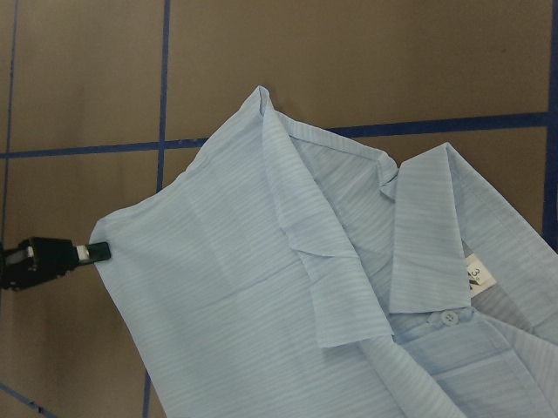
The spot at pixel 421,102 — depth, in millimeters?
320 millimeters.

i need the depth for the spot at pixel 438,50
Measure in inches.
Estimated at 12.4 inches.

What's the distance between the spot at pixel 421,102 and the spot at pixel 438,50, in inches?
Just about 1.6 inches.

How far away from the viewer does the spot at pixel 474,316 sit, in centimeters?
Looks like 29.3 centimeters.

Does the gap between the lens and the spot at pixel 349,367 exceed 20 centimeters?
yes

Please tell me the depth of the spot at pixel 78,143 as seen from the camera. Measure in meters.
The camera is 0.574 meters from the spot at pixel 78,143.

